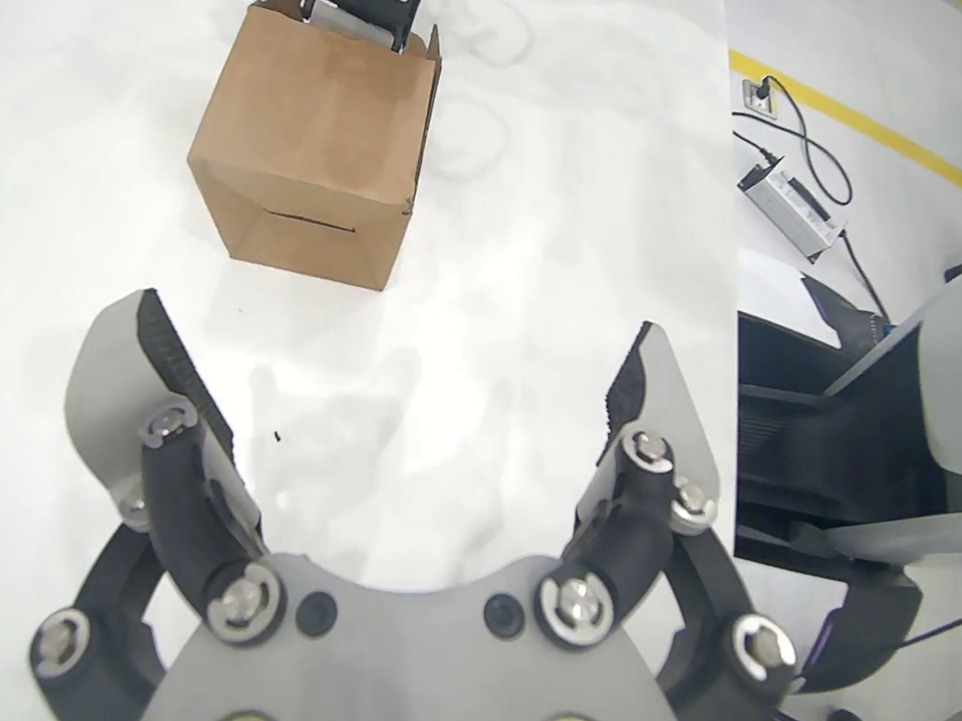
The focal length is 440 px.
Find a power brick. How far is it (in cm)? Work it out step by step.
Position in the image: (789, 211)
Edges: (754, 167), (830, 246)
Size in the image = √((830 - 754)² + (246 - 167)²) = 110 px
True size ≈ 29.1 cm
Distance = focal length · true size / size in the image = 440 · 29.1 / 110 = 116.4 cm
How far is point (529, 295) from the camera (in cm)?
25.2
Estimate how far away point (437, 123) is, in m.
0.28
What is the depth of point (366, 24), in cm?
17.9
